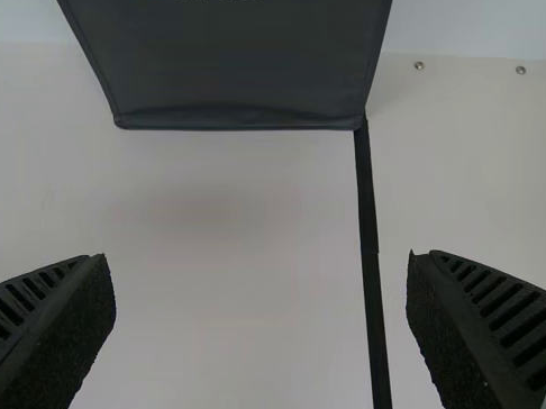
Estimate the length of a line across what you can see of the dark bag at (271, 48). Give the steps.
True size ≈ 28.8 cm
Edges: (83, 48), (379, 48)
Apparent size = 379 - 83 = 296 px
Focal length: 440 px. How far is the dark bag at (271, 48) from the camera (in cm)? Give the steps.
Distance from the camera = focal length * true size / apparent size = 440 * 28.8 / 296 = 42.8 cm
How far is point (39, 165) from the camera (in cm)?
49.9
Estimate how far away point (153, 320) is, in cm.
43.1
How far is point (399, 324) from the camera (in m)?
0.441
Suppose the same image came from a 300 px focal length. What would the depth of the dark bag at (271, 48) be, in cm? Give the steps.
Distance from the camera = focal length * true size / apparent size = 300 * 28.8 / 296 = 29.2 cm
